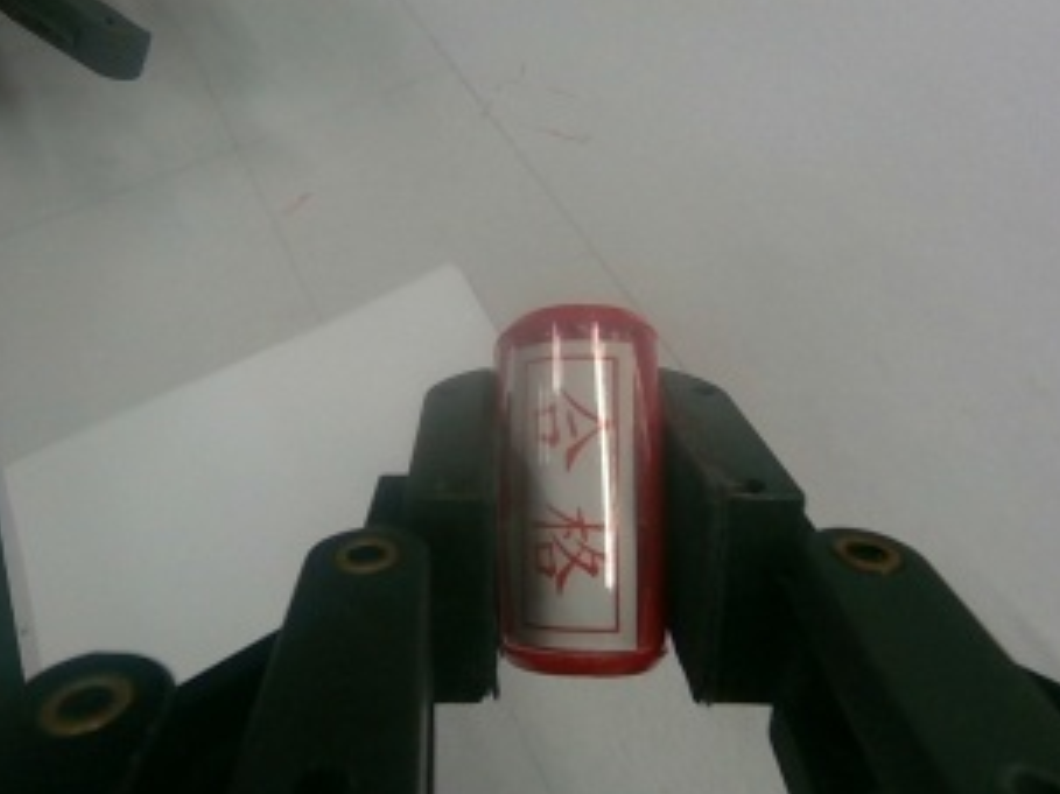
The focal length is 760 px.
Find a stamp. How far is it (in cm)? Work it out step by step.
Pixel: (578, 487)
Edges: (580, 306), (580, 673)
Span in pixels = 673 − 306 = 367 px
Actual span ≈ 4.3 cm
Depth = focal length × actual span / span in pixels = 760 × 4.3 / 367 = 8.9 cm
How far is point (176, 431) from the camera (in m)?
0.227
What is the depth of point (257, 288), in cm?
25.5
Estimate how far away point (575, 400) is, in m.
0.090
